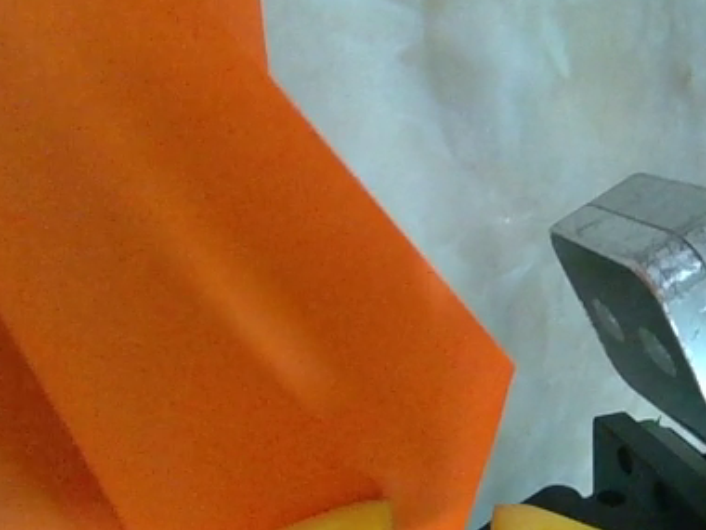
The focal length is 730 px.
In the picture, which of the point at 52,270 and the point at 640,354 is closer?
the point at 52,270

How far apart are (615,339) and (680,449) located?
1.80 inches

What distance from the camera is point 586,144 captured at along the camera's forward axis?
0.19 metres

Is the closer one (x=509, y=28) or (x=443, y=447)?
(x=443, y=447)

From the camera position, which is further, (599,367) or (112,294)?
(599,367)

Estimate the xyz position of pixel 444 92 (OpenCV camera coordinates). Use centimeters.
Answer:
(1.9, -3.5, 14.9)

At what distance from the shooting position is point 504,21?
0.16 metres

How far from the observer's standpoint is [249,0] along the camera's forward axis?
0.365 ft

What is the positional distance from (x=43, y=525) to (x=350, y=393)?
4.6 centimetres

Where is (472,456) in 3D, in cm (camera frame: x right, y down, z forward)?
(1.7, 2.6, 10.0)

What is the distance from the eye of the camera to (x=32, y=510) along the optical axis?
0.321ft

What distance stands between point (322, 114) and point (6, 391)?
0.06m

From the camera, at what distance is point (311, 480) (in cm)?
8.6

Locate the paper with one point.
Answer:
[134, 229]

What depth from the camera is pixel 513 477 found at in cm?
18.1

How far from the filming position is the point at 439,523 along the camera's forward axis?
0.323ft

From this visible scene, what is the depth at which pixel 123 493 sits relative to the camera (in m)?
0.09

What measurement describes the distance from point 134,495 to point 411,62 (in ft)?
0.30
